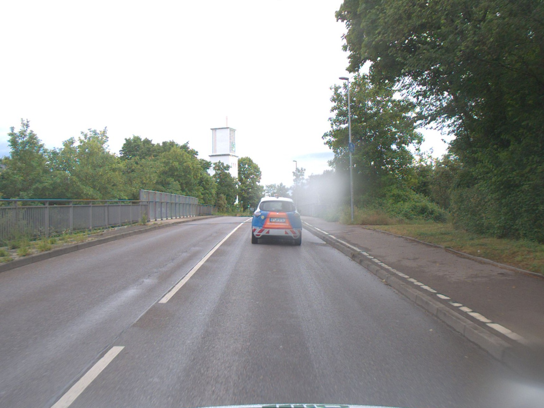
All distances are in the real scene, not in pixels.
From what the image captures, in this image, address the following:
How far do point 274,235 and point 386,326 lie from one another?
1100 cm

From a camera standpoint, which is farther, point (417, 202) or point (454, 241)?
point (417, 202)

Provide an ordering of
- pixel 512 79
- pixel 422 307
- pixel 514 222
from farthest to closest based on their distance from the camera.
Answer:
pixel 514 222, pixel 512 79, pixel 422 307

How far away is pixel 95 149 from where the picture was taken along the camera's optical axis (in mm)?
50598

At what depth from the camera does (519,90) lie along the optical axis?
13051mm

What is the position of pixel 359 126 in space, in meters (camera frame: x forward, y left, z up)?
(40.39, -6.45, 5.42)

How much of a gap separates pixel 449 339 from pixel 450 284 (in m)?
2.82

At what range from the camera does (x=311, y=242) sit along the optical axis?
19779 millimetres

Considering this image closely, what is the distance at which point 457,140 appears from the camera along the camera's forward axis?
19717 mm

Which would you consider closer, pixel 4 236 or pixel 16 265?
pixel 16 265

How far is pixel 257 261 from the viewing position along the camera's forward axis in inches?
518

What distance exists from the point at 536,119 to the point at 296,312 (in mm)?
8839

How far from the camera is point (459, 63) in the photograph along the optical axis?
41.0ft

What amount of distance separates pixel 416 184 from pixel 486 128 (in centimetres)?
3058

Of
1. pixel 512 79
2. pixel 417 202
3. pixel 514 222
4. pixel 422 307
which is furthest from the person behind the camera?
pixel 417 202

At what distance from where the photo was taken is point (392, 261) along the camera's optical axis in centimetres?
1246

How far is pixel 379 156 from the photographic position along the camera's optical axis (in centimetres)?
4253

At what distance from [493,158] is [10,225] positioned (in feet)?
47.4

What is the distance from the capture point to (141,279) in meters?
10.2

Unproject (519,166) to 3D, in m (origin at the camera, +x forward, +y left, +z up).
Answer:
(14.10, -6.38, 0.92)

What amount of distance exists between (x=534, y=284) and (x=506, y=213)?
611 centimetres

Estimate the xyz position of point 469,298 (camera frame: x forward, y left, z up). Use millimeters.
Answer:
(7734, -2792, -1268)

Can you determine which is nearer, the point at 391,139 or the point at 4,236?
the point at 4,236
